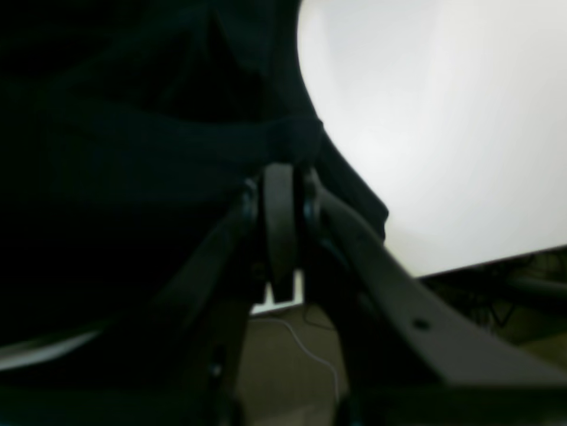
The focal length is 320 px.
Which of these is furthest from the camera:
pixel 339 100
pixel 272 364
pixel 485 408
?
pixel 272 364

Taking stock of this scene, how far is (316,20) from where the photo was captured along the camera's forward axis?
0.21 meters

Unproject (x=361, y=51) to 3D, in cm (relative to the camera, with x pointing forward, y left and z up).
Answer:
(21.6, -5.2, 10.8)

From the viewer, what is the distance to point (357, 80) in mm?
215

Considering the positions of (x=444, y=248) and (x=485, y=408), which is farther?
(x=444, y=248)

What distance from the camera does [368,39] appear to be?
21.7 centimetres

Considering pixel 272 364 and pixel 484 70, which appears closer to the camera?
pixel 484 70

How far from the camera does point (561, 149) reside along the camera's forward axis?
24.3cm

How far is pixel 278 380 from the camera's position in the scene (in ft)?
3.02

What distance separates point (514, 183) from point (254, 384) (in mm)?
877

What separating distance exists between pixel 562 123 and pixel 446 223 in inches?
5.22

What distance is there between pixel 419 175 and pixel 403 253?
5.5 centimetres

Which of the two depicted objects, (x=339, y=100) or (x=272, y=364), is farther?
(x=272, y=364)

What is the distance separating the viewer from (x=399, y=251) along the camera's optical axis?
210mm

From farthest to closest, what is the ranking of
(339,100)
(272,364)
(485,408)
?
(272,364) → (339,100) → (485,408)

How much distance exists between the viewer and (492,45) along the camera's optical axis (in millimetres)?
234

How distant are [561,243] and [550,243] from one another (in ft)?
0.04

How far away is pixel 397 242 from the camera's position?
210mm

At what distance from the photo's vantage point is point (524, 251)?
9.09 inches

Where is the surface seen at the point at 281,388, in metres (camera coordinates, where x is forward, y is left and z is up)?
(0.922, 0.005, -0.500)

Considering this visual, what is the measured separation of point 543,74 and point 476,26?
0.218 ft

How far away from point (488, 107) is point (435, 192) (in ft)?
0.26

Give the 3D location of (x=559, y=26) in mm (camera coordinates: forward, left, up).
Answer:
(246, -219, 147)
